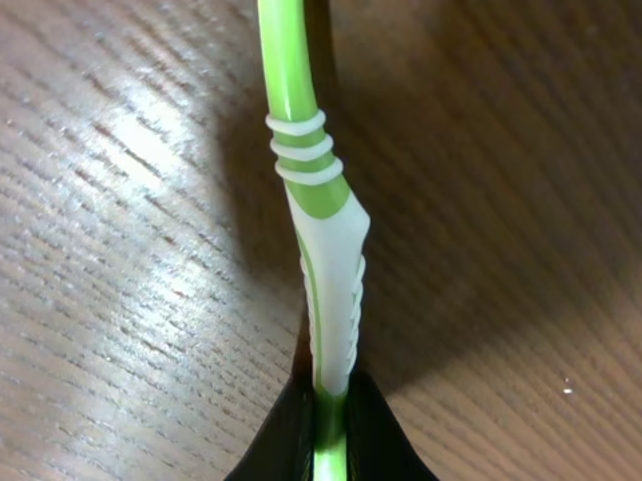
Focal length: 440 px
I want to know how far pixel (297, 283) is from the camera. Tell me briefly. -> 8.3 cm, roughly.
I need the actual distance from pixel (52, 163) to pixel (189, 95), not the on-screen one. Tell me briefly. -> Somewhere around 2.6 cm.
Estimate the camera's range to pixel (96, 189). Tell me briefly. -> Depth: 7.3 cm.
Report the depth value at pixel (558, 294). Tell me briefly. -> 8.6 cm.
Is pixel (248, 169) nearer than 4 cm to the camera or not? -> No.
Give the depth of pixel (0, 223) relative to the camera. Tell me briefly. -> Pixel (0, 223) sits about 7.5 cm away.
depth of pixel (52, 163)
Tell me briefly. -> I'd estimate 7.0 cm.
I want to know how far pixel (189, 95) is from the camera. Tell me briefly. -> Its depth is about 6.6 cm.
